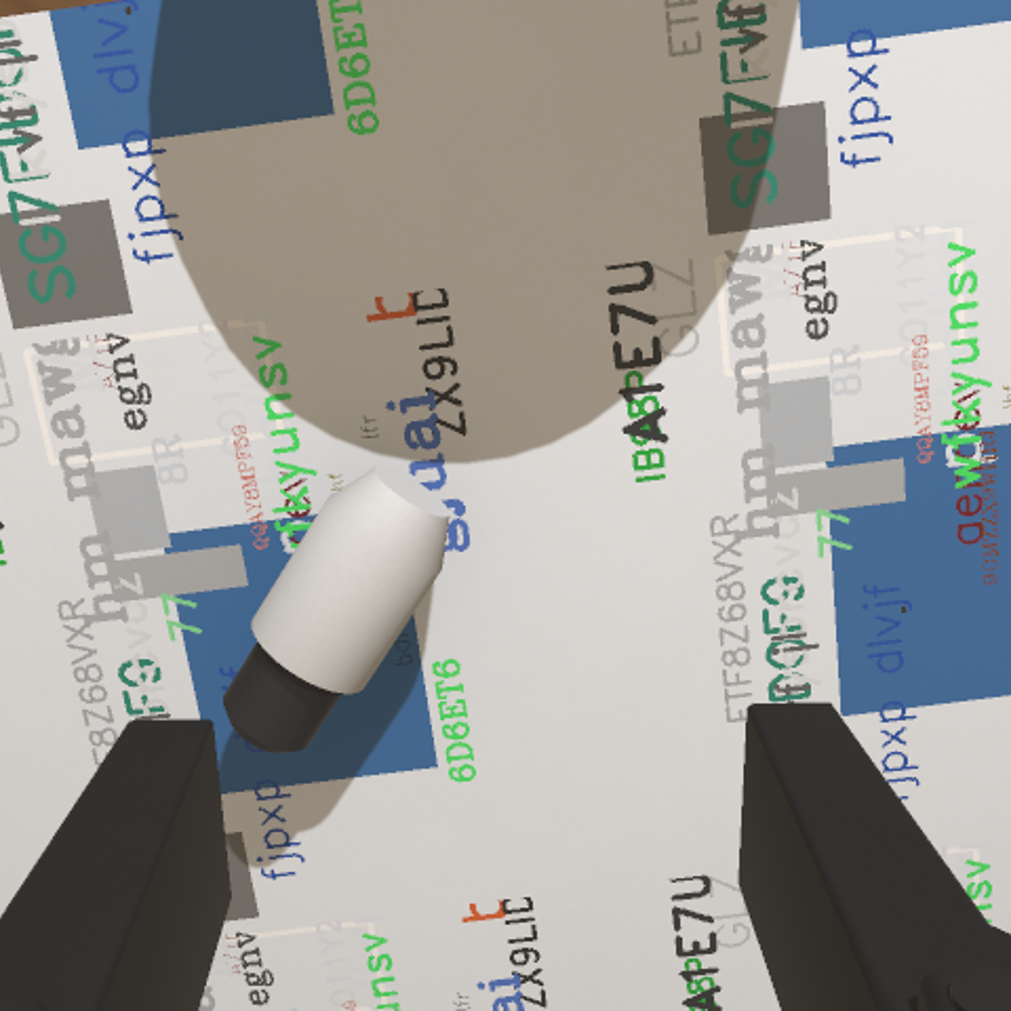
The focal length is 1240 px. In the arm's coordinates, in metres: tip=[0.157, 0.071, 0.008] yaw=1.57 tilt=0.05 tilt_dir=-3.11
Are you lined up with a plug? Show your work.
Plug: at (338, 607)
Spot straight below the gripper: (479, 576)
Gap right in the image ≈ -0.018 m
Gap up in the image ≈ 0.003 m
Image right, in the arm's axes = (cos(yaw), sin(yaw)) = (cos(1.57), sin(1.57)) = (0.001, 1.000)
Image up, in the arm's axes = (-sin(yaw), cos(yaw)) = (-1.000, 0.001)
Move = gap right × image right + gap up × image up = -0.018 × (0.001, 1.000) + 0.003 × (-1.000, 0.001) = (-0.003, -0.018) m
Target = tip + move = (0.157, 0.071) + (-0.003, -0.018) = (0.154, 0.053) m
Length of the move = √((-0.003)² + (-0.018)²) = 0.018 m
Lined up (within 0.02 m)? 0.018 < 0.02, so yes
